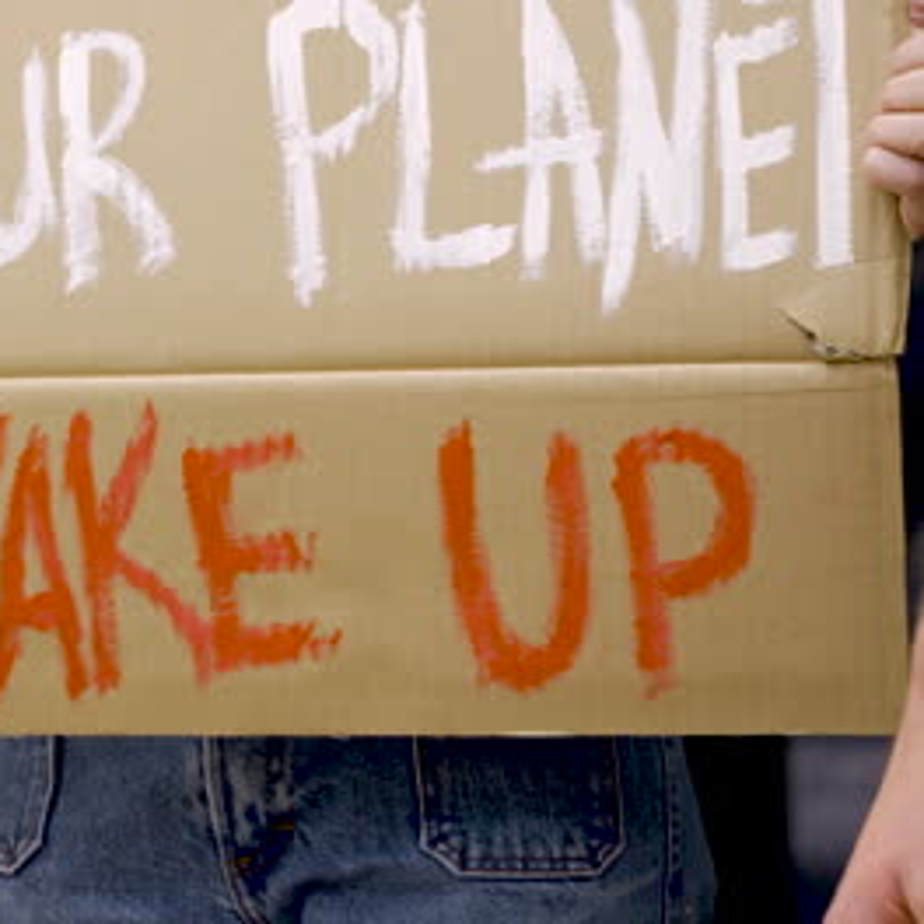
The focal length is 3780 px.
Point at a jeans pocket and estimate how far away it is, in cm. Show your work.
Position in the image: (519, 806)
Endpoints: (418, 799), (621, 813)
Apparent span = √((621 − 418)² + (813 − 799)²) = 203 px
Actual span ≈ 11.0 cm
Distance = focal length × actual span / apparent span = 3780 × 11.0 / 203 = 204.8 cm
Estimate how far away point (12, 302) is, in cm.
208.2
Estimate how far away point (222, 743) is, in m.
2.09
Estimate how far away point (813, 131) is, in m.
2.02
